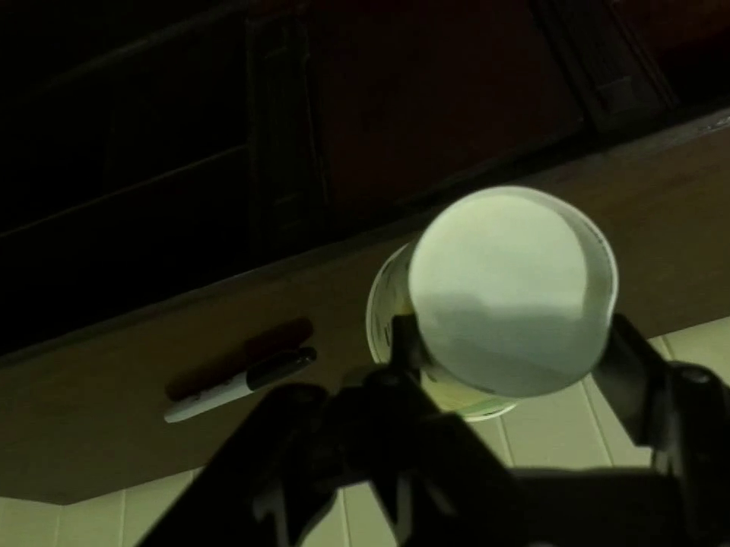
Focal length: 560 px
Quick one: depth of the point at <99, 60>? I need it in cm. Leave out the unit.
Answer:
46.7
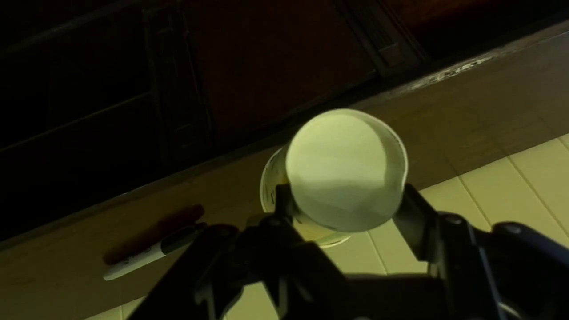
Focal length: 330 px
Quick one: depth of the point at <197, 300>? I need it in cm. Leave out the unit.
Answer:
8.6
